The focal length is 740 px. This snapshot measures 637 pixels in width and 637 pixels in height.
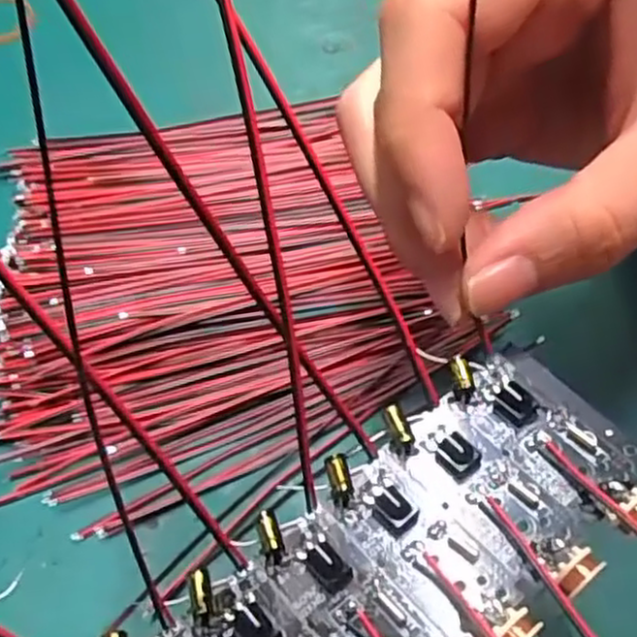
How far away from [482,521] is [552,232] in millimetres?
55

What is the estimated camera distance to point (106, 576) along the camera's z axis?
0.187 metres

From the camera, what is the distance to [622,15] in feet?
0.463

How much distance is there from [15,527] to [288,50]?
0.207 metres

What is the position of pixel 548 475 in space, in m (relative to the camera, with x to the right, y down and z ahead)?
(0.042, 0.029, 0.133)

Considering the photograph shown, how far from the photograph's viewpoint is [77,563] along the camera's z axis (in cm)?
18.9

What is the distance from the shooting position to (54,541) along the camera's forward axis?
193mm

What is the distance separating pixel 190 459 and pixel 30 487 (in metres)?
0.043

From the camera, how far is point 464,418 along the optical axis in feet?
0.466

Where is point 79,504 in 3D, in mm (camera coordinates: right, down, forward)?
(-63, 51, 198)

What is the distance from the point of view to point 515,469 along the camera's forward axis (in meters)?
0.134

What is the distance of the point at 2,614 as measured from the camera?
0.183 metres

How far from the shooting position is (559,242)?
0.138 m

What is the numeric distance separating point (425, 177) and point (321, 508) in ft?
0.203

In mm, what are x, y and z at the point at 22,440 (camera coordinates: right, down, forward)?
(-81, 35, 205)

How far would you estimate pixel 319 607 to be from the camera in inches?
4.86

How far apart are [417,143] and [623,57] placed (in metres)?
0.050
